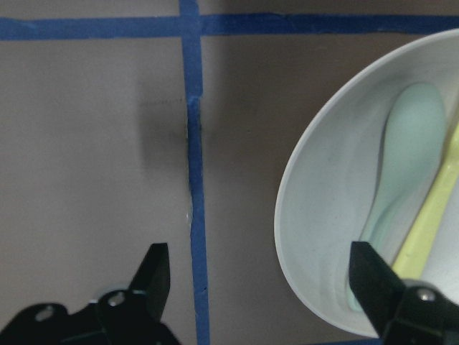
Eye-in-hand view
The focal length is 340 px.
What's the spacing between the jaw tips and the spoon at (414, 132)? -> 11.9 cm.
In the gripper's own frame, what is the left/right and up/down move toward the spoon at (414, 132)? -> Right: 9.3 cm and up: 5.2 cm.
